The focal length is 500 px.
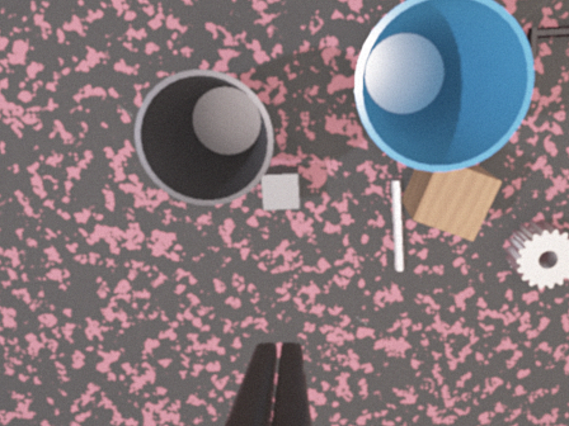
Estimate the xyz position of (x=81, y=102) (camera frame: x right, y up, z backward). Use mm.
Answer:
(-137, 76, -347)

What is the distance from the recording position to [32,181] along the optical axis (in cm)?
36.7

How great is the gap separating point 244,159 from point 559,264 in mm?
232

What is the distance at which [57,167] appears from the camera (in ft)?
1.189

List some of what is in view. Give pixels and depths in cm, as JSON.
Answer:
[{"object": "cube", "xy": [281, 188], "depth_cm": 33.3}, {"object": "gear", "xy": [549, 261], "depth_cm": 35.0}, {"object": "block", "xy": [451, 199], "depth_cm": 31.0}, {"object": "hex key", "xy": [562, 32], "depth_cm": 30.8}, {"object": "cup", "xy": [203, 137], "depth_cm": 34.5}]

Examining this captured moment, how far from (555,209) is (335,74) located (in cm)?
18.9

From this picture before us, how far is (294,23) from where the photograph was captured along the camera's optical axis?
1.056 feet

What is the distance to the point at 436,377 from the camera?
1.316ft

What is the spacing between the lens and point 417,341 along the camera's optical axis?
1.286 feet

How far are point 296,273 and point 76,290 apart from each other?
166 mm

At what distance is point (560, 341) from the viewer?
386 mm

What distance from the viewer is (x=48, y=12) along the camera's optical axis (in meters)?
0.329

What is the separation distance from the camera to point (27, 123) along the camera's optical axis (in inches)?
13.91

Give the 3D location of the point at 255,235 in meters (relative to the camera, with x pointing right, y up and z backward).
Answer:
(-0.020, -0.016, -0.371)

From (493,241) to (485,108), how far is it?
13.8cm
